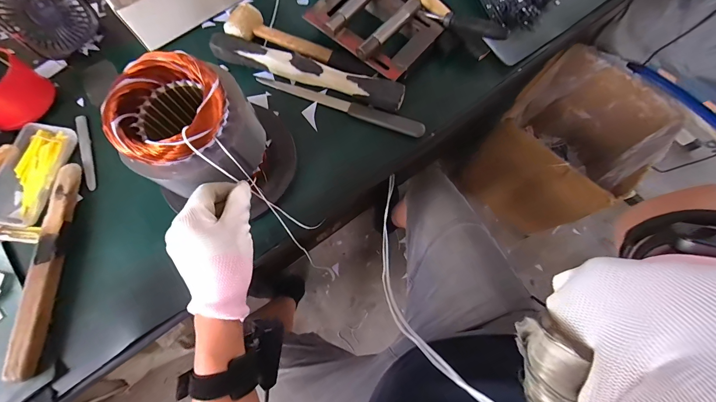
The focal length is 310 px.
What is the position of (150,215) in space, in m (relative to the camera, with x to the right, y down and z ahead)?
(-0.287, 0.020, 0.433)

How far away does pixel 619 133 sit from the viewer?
1.047 metres

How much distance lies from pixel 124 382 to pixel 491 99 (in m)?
1.390

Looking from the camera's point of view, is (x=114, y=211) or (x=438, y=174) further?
(x=438, y=174)

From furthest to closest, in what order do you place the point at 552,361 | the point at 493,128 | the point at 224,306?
the point at 493,128 → the point at 224,306 → the point at 552,361

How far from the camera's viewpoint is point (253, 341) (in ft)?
1.112

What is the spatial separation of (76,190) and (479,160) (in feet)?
3.404

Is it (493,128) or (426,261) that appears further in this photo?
(493,128)

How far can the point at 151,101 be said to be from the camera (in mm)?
367

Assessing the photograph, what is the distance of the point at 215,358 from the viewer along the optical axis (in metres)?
0.284

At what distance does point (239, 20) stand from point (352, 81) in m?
0.214

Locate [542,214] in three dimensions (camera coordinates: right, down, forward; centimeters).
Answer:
(60.6, 4.4, 103.1)

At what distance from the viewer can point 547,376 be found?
4.66 inches

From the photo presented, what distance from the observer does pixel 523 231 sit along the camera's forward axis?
1.139 metres

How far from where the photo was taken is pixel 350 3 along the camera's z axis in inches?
19.92

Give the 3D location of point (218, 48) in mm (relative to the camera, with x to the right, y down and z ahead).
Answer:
(-224, -244, 501)

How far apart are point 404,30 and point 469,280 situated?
437 mm

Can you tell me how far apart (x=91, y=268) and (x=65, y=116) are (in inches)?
10.33

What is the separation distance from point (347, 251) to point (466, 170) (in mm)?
533

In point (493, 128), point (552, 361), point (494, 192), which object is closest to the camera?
point (552, 361)

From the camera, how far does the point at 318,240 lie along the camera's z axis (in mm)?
1158

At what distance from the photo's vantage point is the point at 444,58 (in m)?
0.509

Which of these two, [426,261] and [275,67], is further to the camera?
[426,261]
